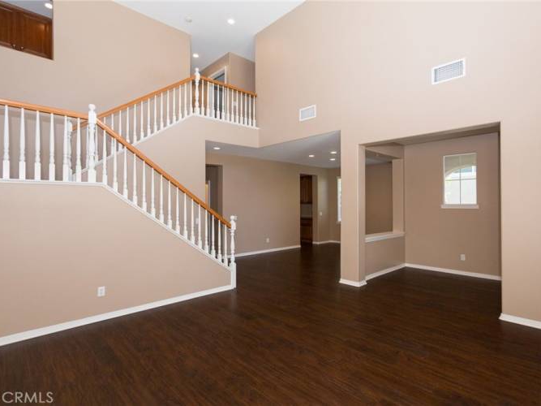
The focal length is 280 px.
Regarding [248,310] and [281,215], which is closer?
[248,310]

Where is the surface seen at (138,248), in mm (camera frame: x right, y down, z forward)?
(-1699, 582, 3734)

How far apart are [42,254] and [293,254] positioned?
5.58 m

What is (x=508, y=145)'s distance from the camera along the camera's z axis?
3.17 metres

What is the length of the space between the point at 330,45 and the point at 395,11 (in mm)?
1165

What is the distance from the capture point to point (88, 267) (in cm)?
338

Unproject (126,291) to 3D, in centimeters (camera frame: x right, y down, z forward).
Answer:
(-181, 112, 365)

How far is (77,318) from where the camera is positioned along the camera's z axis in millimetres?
3318

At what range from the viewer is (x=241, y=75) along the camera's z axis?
26.0ft

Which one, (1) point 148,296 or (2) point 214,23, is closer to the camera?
(1) point 148,296

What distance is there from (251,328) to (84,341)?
66.6 inches

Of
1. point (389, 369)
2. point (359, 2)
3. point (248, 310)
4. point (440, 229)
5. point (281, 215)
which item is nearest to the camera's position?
point (389, 369)

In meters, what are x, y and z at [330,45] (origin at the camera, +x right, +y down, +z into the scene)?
(1.08, -2.79, 4.98)

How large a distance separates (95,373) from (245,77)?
752cm

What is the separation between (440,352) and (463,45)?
3.61 metres

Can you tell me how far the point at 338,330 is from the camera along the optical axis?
121 inches

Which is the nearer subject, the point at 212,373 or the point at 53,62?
the point at 212,373

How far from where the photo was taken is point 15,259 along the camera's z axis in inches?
117

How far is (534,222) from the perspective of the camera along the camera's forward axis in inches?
119

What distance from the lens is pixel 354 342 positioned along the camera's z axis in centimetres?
282

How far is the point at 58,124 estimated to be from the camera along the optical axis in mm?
4917

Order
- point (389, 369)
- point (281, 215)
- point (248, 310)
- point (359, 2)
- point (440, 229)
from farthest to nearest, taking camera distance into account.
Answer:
point (281, 215), point (440, 229), point (359, 2), point (248, 310), point (389, 369)

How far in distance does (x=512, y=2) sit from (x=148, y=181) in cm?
529
